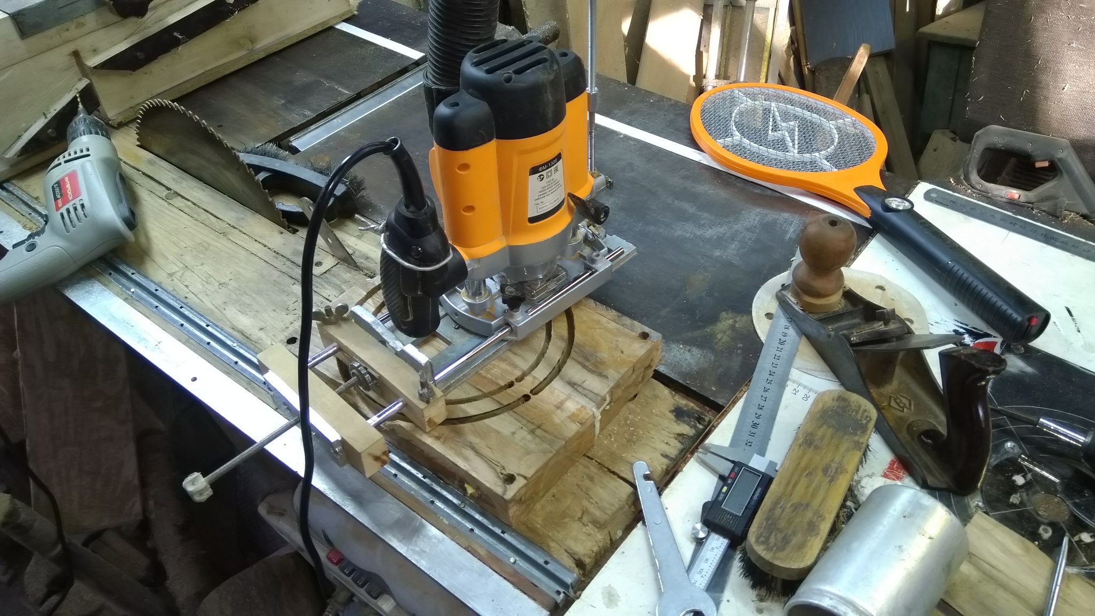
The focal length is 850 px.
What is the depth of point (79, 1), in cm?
107.1
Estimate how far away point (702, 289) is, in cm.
92.1
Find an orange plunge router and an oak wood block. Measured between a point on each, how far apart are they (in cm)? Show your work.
Orange plunge router: pixel (519, 187), depth ≈ 67.4 cm
Oak wood block: pixel (538, 422), depth ≈ 71.6 cm
Offset in the image plane ≈ 19.2 cm
Depth offset = 71.6 − 67.4 = 4.2 cm
Total distance = √(offset in the image plane² + depth offset²) = √(19.2² + 4.2²) = 19.7 cm
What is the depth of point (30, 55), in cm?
105.6
